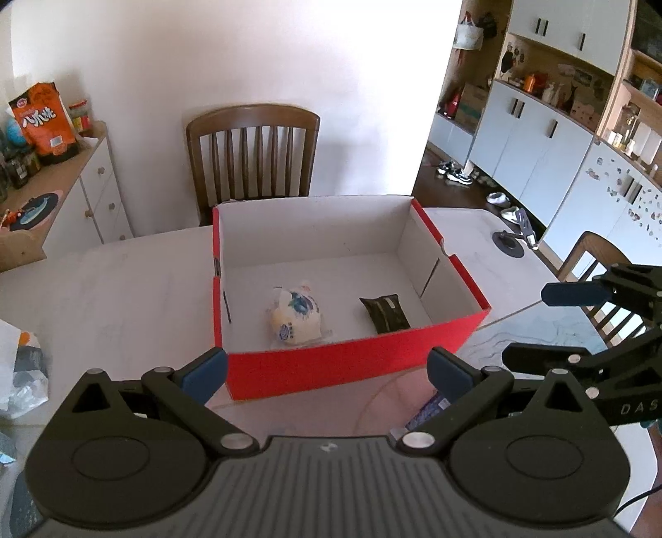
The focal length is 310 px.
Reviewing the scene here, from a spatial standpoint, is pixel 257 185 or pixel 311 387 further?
pixel 257 185

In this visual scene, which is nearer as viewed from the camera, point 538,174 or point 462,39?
point 538,174

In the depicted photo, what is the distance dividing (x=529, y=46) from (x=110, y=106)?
286.2cm

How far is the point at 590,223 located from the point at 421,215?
192.4cm

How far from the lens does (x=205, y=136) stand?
0.904 m

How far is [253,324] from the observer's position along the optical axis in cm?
37.6

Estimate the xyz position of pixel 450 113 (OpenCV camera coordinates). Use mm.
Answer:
(1144, -1506, 2439)

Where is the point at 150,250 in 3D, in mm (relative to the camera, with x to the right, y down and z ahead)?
(-285, -40, 439)

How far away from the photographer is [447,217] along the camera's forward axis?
61.0 cm

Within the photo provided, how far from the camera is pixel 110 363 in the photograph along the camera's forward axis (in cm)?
30.2

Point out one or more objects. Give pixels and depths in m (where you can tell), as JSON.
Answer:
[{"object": "white cabinet", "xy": [95, 186], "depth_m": 0.680}, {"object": "wooden chair", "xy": [253, 153], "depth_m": 1.036}, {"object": "small black stand", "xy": [515, 242], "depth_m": 0.586}, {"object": "white wrapped bun", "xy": [296, 319], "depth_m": 0.335}, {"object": "red box", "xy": [331, 364], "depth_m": 0.280}, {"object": "crumpled plastic bag", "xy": [21, 376]}]

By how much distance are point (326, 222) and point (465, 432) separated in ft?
1.237

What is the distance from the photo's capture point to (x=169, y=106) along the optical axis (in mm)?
803

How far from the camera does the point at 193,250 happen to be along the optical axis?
449mm

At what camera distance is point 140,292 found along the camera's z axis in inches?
15.06

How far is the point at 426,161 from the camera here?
2.662 m

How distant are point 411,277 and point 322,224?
15.6cm

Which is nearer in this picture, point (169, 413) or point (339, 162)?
point (169, 413)
